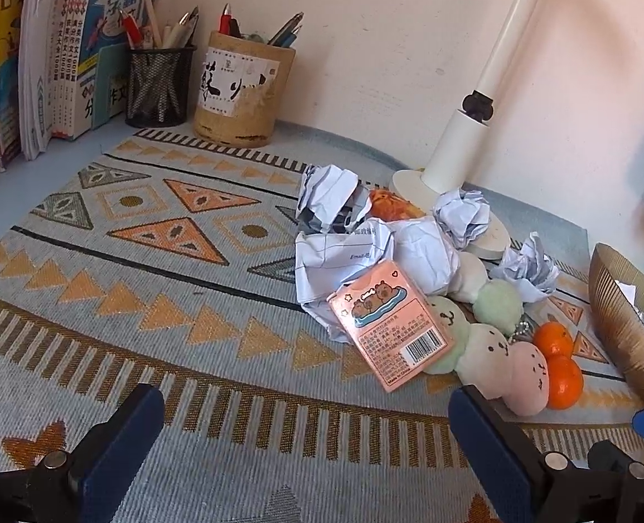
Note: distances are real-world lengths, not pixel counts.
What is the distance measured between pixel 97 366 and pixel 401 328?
0.148 m

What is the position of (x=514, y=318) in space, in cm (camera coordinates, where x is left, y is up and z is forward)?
(-14.4, -3.9, 22.5)

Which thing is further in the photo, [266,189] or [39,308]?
[266,189]

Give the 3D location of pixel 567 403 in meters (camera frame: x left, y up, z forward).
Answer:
(-0.172, -0.093, 0.177)

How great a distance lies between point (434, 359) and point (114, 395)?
0.495ft

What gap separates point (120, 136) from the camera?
0.310 m

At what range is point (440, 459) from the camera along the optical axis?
145mm

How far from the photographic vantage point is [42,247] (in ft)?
0.546

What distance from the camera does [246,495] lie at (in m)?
0.109

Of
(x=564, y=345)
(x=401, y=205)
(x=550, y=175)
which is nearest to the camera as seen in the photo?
(x=564, y=345)

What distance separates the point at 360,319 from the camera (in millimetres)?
168

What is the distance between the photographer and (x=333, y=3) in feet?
1.069

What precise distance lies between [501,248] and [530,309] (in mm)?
73

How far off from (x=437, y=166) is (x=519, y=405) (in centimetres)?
28.3

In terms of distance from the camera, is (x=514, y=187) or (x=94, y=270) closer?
(x=94, y=270)

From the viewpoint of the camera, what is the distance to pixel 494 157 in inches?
16.96

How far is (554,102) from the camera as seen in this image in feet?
1.205

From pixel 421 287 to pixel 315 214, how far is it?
8.3 cm

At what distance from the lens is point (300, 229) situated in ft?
0.844

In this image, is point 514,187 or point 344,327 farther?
point 514,187

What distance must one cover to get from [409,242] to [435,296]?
0.038 metres

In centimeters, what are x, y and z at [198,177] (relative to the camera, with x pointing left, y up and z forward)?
(10.8, 7.5, 28.2)

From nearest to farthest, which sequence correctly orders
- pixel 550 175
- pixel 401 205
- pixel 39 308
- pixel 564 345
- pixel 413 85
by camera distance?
pixel 39 308, pixel 564 345, pixel 401 205, pixel 413 85, pixel 550 175
